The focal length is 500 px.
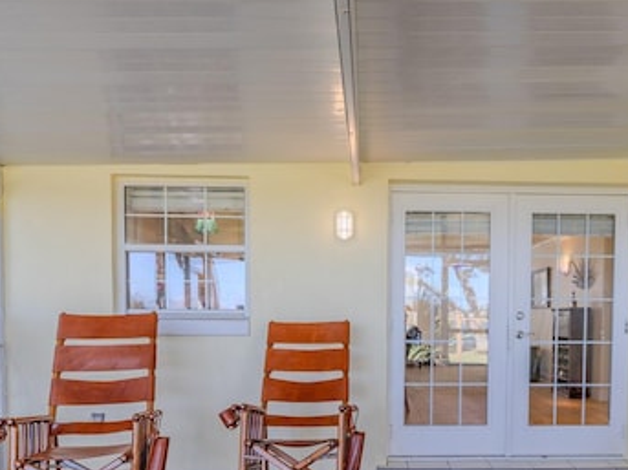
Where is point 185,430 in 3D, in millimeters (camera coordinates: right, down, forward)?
(-877, 1380, 3462)

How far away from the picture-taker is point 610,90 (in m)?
2.23

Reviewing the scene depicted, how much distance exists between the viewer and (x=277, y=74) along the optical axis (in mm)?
2240

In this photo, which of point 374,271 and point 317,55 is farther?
point 374,271

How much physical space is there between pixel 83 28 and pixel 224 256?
6.40 ft

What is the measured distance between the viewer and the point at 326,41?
1.95 meters

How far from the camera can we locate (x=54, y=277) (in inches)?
145

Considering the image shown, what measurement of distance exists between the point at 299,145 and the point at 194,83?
3.01 feet

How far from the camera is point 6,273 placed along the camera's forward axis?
369 centimetres

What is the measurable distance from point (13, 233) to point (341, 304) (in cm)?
231

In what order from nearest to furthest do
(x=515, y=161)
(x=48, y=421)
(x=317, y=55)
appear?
(x=317, y=55), (x=48, y=421), (x=515, y=161)

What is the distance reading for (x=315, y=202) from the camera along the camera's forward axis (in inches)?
139

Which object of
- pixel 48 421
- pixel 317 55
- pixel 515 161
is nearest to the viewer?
pixel 317 55

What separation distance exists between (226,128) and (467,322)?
2.06 metres

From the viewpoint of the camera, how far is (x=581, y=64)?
201cm

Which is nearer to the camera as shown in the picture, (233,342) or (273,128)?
(273,128)

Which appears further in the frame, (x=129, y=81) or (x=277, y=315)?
(x=277, y=315)

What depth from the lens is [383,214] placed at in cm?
346

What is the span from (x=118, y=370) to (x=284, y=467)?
1171mm

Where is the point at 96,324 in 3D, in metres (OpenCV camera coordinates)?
(-1.28, 0.56, 3.10)

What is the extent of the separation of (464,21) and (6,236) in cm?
337

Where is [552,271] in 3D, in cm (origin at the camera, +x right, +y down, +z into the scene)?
(173, 27, 339)

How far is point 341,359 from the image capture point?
3078 millimetres
